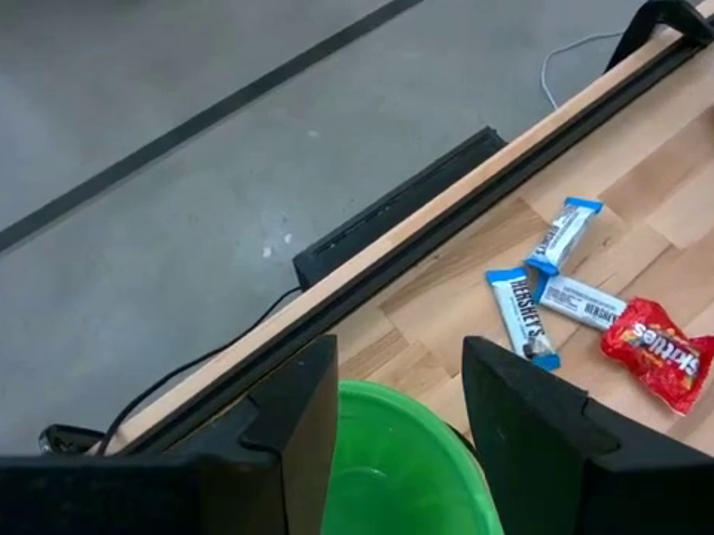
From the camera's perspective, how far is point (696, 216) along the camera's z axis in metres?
0.432

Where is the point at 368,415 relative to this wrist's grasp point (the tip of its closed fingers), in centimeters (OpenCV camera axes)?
(-0.4, 7.0, 18.2)

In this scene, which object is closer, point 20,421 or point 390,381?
point 390,381

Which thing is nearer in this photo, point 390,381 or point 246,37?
point 390,381

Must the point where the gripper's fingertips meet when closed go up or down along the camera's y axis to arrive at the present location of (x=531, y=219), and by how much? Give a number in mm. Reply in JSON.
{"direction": "up", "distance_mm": 65}

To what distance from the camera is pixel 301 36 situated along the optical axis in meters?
1.752

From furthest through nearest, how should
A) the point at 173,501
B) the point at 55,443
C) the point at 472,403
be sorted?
the point at 55,443
the point at 472,403
the point at 173,501

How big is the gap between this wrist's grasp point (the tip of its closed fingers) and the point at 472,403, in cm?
1.9

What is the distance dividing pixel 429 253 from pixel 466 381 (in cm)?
34.0

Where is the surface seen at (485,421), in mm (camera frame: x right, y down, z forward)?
(24, 29, 91)

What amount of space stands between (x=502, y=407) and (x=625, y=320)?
361 mm

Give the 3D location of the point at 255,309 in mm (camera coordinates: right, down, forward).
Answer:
(-280, 117, 1330)

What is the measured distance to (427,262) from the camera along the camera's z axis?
436 mm

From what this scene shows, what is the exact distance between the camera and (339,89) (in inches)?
64.07

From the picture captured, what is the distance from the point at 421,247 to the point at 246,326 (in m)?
0.972

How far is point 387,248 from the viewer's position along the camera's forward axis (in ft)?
1.425

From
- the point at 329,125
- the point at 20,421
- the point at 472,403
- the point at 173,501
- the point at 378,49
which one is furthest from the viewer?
the point at 378,49

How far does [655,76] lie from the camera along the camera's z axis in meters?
0.482

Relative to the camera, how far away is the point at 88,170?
1.591m

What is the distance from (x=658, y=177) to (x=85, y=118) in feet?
5.913

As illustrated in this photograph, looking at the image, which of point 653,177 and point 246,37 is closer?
point 653,177

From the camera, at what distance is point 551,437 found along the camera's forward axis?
67 mm

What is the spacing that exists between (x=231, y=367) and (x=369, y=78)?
4.738 ft

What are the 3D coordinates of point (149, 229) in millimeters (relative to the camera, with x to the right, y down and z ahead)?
(-634, -116, 1472)

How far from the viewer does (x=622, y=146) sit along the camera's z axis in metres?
0.468

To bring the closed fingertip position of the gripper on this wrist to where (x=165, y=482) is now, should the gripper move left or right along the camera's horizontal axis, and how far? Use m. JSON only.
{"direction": "left", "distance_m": 0.024}

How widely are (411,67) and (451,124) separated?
0.913 ft
